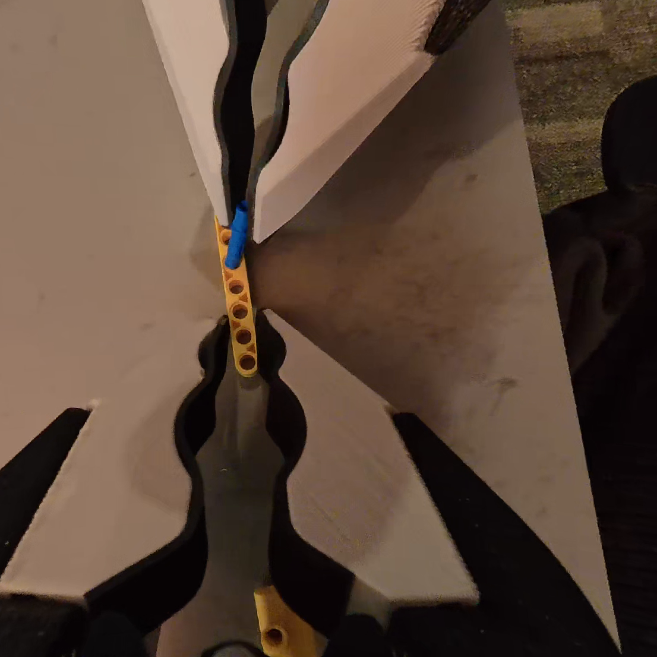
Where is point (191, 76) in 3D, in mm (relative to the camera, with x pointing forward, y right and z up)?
(106, -31, 54)

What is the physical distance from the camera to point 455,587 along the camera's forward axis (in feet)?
0.22

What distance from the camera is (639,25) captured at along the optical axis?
1.14 meters

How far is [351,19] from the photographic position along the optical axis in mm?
91

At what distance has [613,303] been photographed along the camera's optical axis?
271 millimetres

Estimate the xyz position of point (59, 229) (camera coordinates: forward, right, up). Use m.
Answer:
(0.151, -0.092, 0.033)

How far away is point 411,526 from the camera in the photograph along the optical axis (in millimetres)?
74

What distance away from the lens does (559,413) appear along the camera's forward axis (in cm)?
15.9

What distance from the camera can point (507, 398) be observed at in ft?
0.52

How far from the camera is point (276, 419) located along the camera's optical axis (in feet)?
0.34

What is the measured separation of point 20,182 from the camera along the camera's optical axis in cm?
15.3

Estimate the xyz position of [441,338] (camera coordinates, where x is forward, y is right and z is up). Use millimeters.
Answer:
(160, 33, -5)
